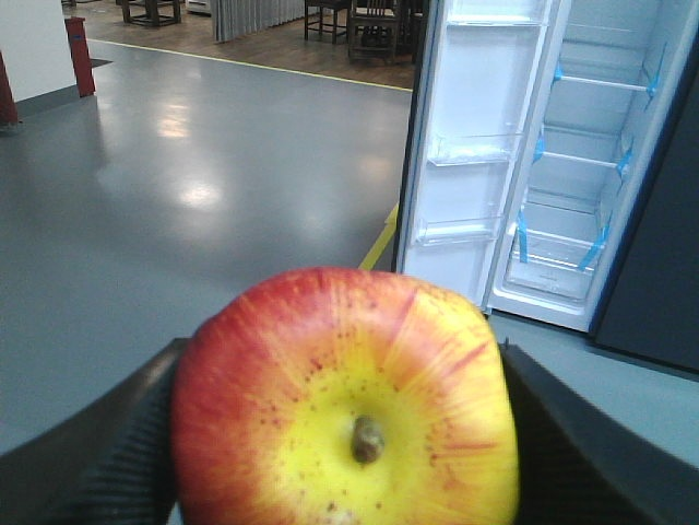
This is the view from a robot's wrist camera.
Of the spot at pixel column 111, row 176 and the spot at pixel column 569, row 202, the one nearer the lens is the spot at pixel column 569, row 202.
Judging by eye, the spot at pixel column 517, row 273 is 2.0 m from the camera.
The distance between the lens and the spot at pixel column 501, row 202 is 1.7 m.
